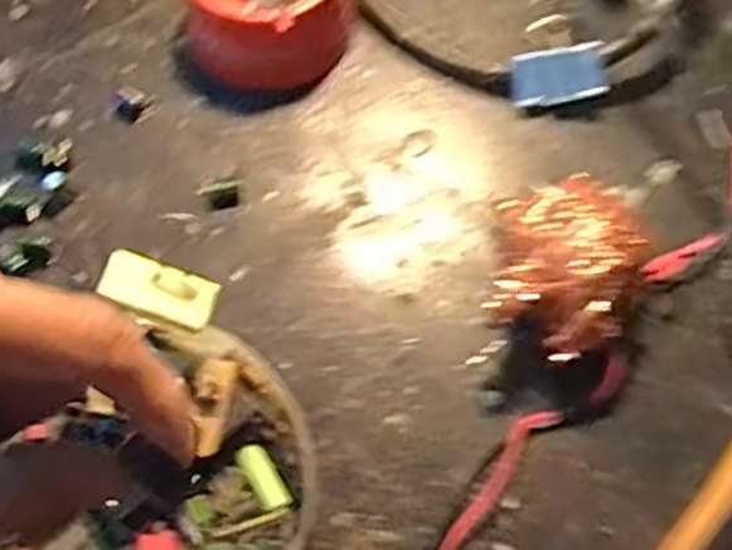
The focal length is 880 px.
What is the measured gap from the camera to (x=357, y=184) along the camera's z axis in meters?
0.436

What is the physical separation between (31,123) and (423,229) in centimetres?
20.6

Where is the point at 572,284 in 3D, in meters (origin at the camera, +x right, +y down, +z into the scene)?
(0.085, 0.004, 0.359)

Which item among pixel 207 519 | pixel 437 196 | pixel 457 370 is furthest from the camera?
pixel 437 196

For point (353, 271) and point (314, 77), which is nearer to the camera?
point (353, 271)

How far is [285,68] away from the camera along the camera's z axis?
459mm

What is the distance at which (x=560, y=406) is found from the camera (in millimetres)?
382

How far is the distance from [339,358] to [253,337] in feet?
0.132

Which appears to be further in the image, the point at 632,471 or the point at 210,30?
the point at 210,30

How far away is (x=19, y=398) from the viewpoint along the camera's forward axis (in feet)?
0.689

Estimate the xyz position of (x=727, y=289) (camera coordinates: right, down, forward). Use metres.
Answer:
(0.164, 0.007, 0.395)

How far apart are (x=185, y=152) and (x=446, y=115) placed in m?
0.134

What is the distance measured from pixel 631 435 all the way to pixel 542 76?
0.184 meters

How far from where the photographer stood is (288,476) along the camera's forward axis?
36.7cm

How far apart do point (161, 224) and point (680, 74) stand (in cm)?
27.8

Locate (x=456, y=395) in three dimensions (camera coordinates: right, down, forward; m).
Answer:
(0.040, 0.054, 0.390)

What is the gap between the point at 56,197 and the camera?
0.421 m

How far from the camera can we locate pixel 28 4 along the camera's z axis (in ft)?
1.571

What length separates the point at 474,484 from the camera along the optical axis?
369 mm

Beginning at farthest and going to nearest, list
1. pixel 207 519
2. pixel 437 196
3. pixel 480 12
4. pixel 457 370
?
pixel 480 12 → pixel 437 196 → pixel 457 370 → pixel 207 519

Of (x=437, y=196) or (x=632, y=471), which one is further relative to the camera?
(x=437, y=196)

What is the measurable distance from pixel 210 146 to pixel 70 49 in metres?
0.099

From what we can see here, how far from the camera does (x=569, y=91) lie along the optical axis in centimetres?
44.3
